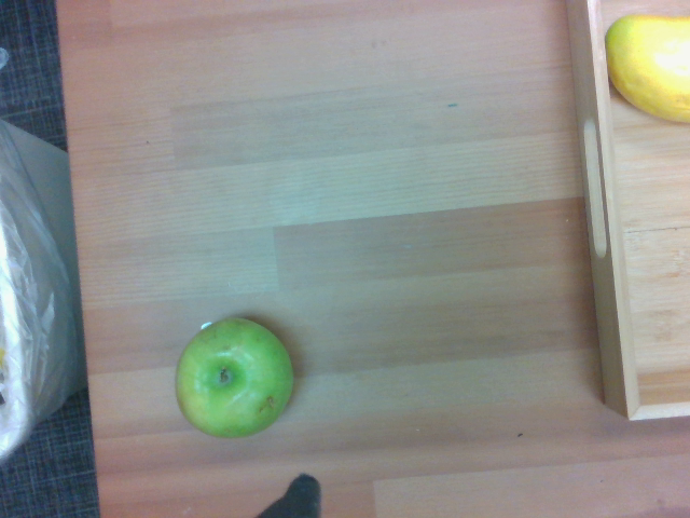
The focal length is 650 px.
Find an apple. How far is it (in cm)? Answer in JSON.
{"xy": [233, 383], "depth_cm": 38.1}
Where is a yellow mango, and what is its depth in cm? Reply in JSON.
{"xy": [648, 48], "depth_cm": 39.3}
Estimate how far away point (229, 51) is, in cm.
43.7
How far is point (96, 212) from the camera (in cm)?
43.3
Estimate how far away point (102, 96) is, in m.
0.44
